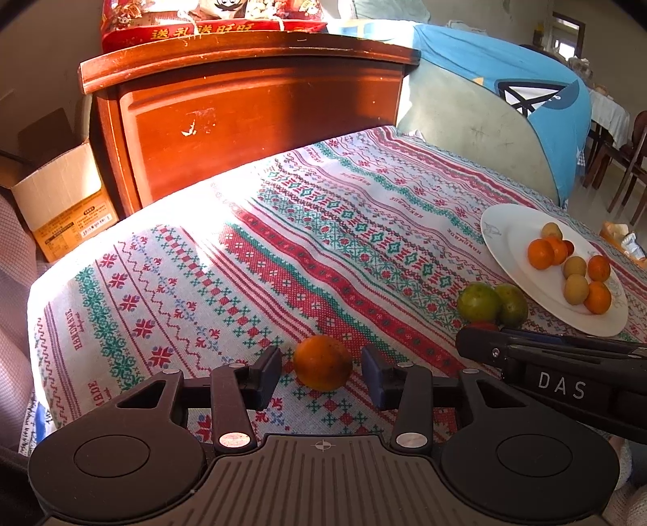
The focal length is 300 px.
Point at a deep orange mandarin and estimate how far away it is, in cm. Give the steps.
Pixel: (322, 362)
Endpoints: (294, 349), (349, 377)
Size in pixels = √((349 - 294)² + (377 - 349)²) = 62 px
Actual size ≈ 3.1 cm
Depth = focal length · actual size / size in pixels = 300 · 3.1 / 62 = 15.0 cm
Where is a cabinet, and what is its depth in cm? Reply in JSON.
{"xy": [251, 109], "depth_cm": 27.8}
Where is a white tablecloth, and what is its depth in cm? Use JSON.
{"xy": [251, 259], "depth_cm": 22.4}
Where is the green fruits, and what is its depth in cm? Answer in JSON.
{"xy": [478, 302], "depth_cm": 18.4}
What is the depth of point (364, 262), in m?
0.23
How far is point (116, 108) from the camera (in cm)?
18.4
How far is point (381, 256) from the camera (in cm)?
23.4
